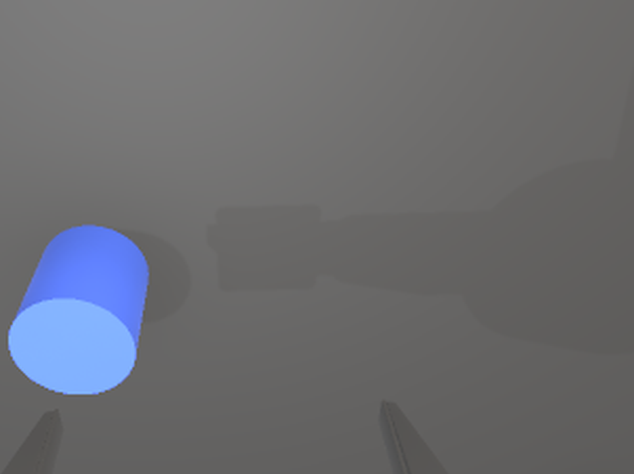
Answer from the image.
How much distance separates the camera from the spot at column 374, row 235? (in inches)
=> 10.2 inches
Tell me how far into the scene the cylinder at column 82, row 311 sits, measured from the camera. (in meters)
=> 0.199 meters
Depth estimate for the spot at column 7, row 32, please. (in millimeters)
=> 200 millimeters
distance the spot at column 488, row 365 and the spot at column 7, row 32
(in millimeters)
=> 242 millimeters
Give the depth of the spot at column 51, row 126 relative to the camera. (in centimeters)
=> 21.7 centimeters
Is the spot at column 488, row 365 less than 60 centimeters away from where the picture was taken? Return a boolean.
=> True
